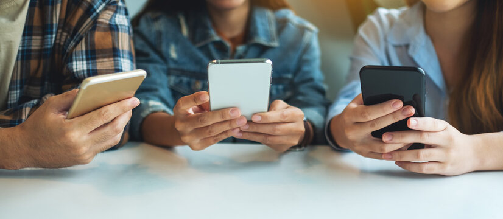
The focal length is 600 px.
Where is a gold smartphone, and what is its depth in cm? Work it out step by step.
Position in the image: (105, 91)
Edges: (66, 115), (146, 72)
Apparent size = sqrt((146 - 66)^2 + (115 - 72)^2) = 91 px
Physical size ≈ 11.0 cm
Depth = focal length * physical size / apparent size = 600 * 11.0 / 91 = 72.5 cm
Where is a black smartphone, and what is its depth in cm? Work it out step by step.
Position in the image: (394, 89)
Edges: (374, 66), (424, 147)
Apparent size = sqrt((424 - 374)^2 + (147 - 66)^2) = 95 px
Physical size ≈ 12.0 cm
Depth = focal length * physical size / apparent size = 600 * 12.0 / 95 = 75.8 cm
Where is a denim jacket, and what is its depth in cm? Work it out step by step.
Position in the image: (202, 45)
Edges: (136, 58), (319, 63)
Apparent size = sqrt((319 - 136)^2 + (63 - 58)^2) = 183 px
Physical size ≈ 33.4 cm
Depth = focal length * physical size / apparent size = 600 * 33.4 / 183 = 109.5 cm
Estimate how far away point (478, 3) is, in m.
0.962
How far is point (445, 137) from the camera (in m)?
0.777
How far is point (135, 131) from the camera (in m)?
0.969
